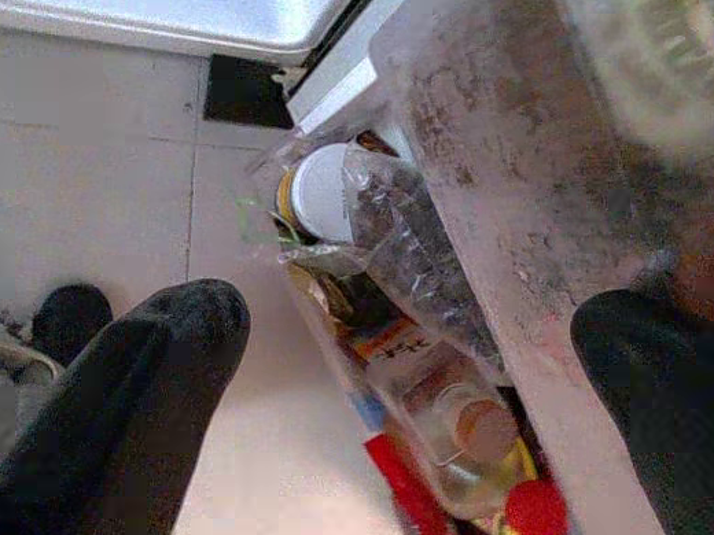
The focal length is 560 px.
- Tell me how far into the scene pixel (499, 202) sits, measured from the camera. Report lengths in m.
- 0.127 meters
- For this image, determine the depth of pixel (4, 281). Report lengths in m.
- 0.563 meters
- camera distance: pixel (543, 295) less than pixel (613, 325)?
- no
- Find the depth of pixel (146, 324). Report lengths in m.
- 0.076 meters
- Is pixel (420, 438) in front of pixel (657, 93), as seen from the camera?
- no
